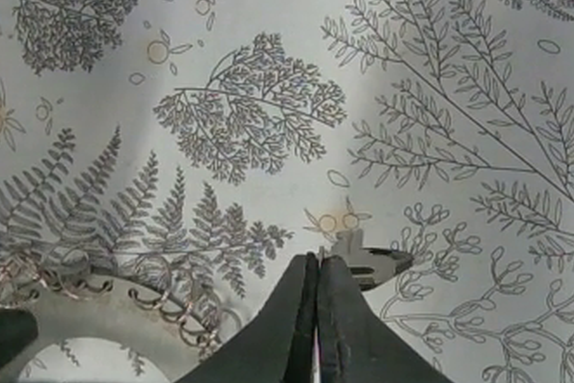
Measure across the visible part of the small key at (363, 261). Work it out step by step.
Physical span ≈ 2.6 cm
Edge pixels: (332, 246), (394, 276)
Apparent span = √((394 - 332)² + (276 - 246)²) = 69 px
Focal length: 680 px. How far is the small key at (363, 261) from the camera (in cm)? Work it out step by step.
Depth = focal length × physical span / apparent span = 680 × 2.6 / 69 = 25.6 cm
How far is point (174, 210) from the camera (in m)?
0.27
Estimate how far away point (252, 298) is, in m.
0.27
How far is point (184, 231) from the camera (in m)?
0.27
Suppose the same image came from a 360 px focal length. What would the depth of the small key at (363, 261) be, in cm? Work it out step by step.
Depth = focal length × physical span / apparent span = 360 × 2.6 / 69 = 13.6 cm
